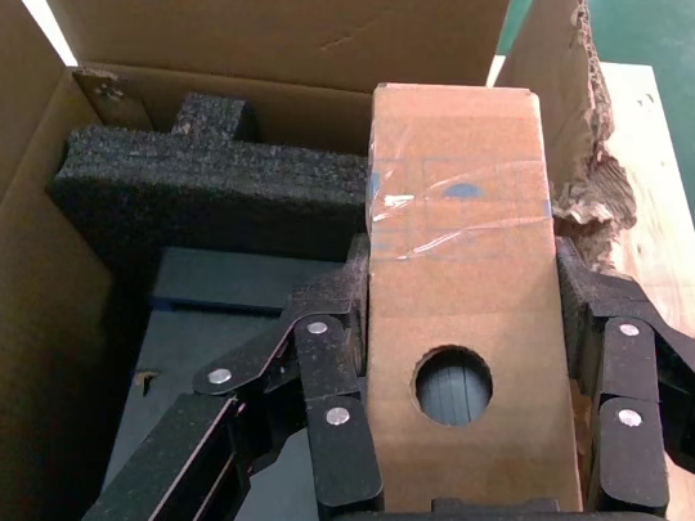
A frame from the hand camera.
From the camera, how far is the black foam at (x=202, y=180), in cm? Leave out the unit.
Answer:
37.4
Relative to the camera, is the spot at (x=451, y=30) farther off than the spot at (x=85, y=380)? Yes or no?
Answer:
No.
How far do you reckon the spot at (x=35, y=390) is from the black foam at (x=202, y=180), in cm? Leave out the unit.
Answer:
17.2
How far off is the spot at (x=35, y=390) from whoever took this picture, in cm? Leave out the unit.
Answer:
39.0
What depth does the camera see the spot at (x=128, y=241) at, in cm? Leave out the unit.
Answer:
42.9
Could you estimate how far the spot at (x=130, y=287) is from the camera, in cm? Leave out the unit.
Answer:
49.2
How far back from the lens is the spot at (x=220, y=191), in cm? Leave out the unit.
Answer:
37.4
